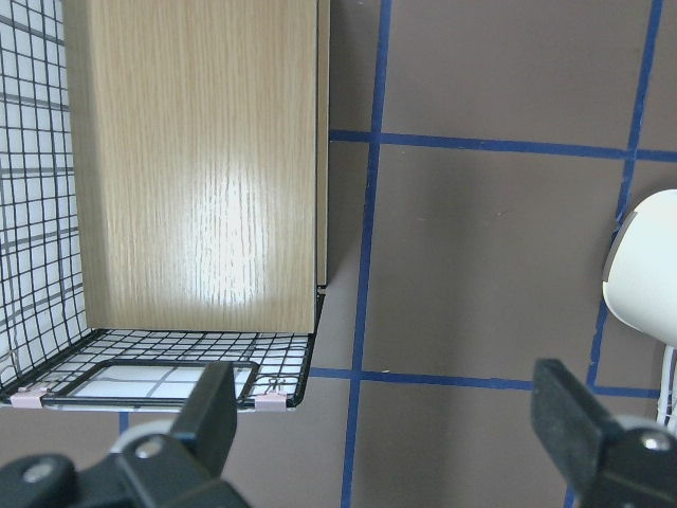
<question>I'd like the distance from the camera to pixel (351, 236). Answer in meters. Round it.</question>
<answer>Close to 0.47 m.</answer>
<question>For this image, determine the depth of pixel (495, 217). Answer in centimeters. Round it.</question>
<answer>Close to 47 cm.</answer>
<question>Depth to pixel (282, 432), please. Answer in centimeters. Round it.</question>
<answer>50 cm from the camera.</answer>
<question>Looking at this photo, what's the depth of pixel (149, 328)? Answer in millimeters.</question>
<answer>Approximately 416 mm.</answer>
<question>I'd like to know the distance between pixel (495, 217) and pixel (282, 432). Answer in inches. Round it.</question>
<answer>Just about 12 in.</answer>
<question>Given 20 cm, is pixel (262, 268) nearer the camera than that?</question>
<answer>Nope</answer>
